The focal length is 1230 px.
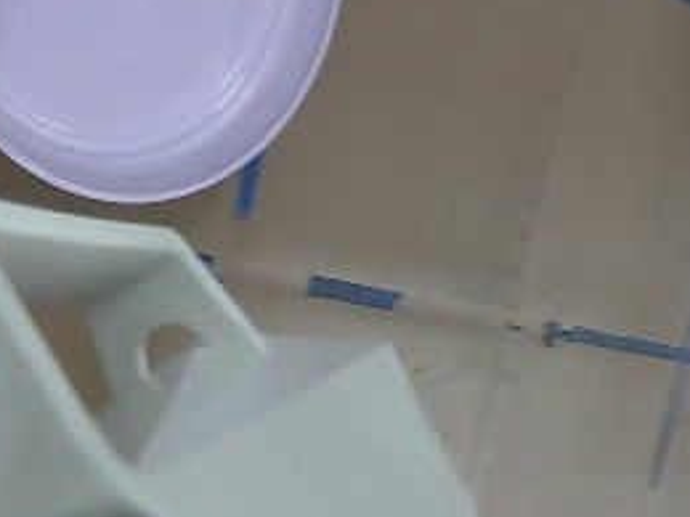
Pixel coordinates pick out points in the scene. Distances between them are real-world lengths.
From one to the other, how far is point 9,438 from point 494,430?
61.8 centimetres

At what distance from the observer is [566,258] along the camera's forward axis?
74.3cm

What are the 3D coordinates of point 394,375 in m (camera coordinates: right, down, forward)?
(0.008, 0.018, 0.195)

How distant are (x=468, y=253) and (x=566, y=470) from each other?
20.6 cm

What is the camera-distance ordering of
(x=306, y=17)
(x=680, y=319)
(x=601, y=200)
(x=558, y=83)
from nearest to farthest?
(x=306, y=17)
(x=558, y=83)
(x=601, y=200)
(x=680, y=319)

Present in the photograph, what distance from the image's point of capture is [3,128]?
429 mm

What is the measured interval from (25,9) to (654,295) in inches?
20.92

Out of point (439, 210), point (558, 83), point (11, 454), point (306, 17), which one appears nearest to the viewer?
point (11, 454)

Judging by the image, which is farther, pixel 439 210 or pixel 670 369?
pixel 670 369

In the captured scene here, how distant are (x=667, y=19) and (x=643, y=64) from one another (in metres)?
0.037

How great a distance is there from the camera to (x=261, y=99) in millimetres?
510

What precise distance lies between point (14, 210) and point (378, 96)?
43.7 centimetres

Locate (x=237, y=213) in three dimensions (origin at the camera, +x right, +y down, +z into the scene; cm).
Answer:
(-4.7, -2.0, 53.6)

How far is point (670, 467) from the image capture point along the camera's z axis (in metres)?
0.914

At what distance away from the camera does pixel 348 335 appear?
61.1cm

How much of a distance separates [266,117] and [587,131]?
11.22 inches

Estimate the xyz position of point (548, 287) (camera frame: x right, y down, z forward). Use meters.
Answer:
(0.122, 0.017, 0.735)

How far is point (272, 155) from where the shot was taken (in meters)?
0.544

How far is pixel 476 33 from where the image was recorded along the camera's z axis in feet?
2.070

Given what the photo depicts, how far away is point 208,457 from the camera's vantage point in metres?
0.135

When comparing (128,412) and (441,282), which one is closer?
(128,412)

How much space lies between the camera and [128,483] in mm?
121

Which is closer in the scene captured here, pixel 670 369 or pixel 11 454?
pixel 11 454
